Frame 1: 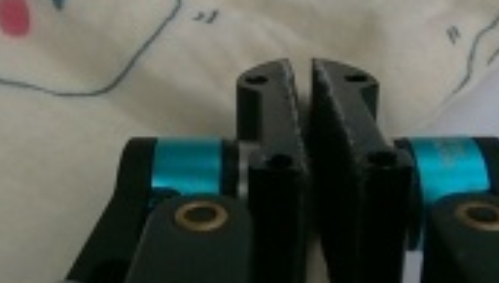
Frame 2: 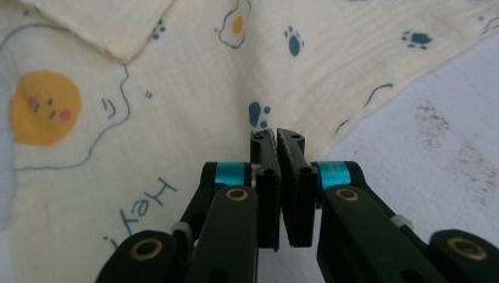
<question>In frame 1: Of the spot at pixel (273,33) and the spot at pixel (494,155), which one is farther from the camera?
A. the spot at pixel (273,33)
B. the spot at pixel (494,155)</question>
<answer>A. the spot at pixel (273,33)</answer>
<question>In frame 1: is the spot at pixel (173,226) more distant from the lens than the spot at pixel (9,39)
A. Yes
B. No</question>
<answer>B. No</answer>
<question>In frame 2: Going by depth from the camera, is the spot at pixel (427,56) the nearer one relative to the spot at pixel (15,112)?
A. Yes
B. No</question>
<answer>B. No</answer>
